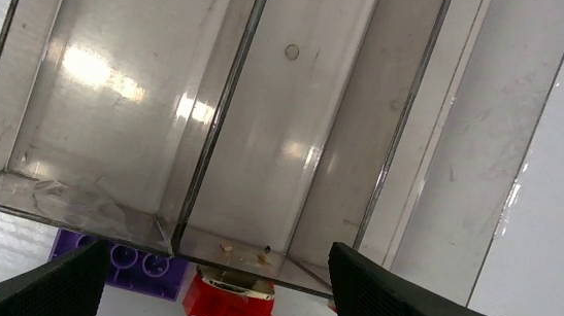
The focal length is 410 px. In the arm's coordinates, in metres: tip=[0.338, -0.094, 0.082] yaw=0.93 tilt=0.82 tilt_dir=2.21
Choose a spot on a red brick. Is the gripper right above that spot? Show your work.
Red brick: pixel (232, 307)
Spot straight below the gripper: (183, 219)
Gap right in the image ~ 0.024 m
Gap up in the image ~ -0.046 m
Image right, in the arm's axes = (cos(yaw), sin(yaw)) = (cos(0.93), sin(0.93)) = (0.598, 0.802)
Image up, in the arm's axes = (-sin(yaw), cos(yaw)) = (-0.802, 0.598)
Move = gap right * image right + gap up * image up = 0.024 * (0.598, 0.802) + (-0.046) * (-0.802, 0.598) = (0.051, -0.008) m
Goal = tip + move = (0.338, -0.094) + (0.051, -0.008) = (0.389, -0.102) m
Length of the move = sqrt(0.051**2 + (-0.008)**2) = 0.052 m
Lined up (within 0.02 m)? 0.052 >= 0.02, so no
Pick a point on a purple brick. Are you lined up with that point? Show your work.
Purple brick: pixel (126, 261)
Spot straight below the gripper: (183, 219)
Gap right in the image ~ -0.030 m
Gap up in the image ~ -0.016 m
Image right, in the arm's axes = (cos(yaw), sin(yaw)) = (cos(0.93), sin(0.93)) = (0.598, 0.802)
Image up, in the arm's axes = (-sin(yaw), cos(yaw)) = (-0.802, 0.598)
Move = gap right * image right + gap up * image up = -0.030 * (0.598, 0.802) + (-0.016) * (-0.802, 0.598) = (-0.005, -0.034) m
Goal = tip + move = (0.338, -0.094) + (-0.005, -0.034) = (0.333, -0.128) m
Length of the move = sqrt((-0.005)**2 + (-0.034)**2) = 0.034 m
Lined up (within 0.02 m)? 0.034 >= 0.02, so no
